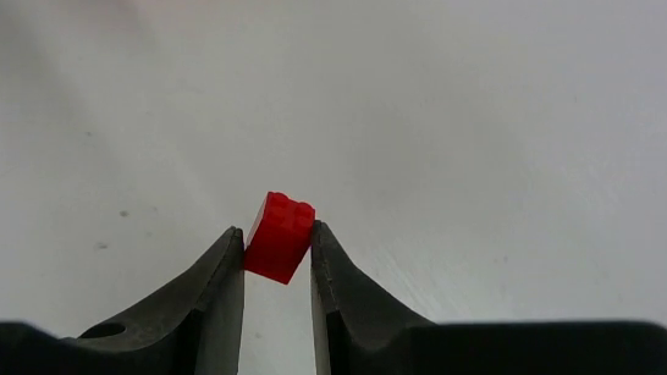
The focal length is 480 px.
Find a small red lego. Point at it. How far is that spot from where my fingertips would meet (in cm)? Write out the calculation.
Where the fingertips would meet: pixel (278, 237), depth ≈ 14.9 cm
Small red lego: pixel (277, 238), depth ≈ 13.9 cm
Ahead = object depth - fingertip depth = 13.9 - 14.9 = -1.0 cm
Right of the fingertips ≈ 0.0 cm
Down from the fingertips ≈ -0.1 cm
Straight-line distance = √(ahead² + right² + down²) = √((-1.0)² + 0.0² + (-0.1)²) = 1.0 cm
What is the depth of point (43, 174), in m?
0.36
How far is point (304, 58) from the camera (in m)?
0.38
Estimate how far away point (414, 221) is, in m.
0.34
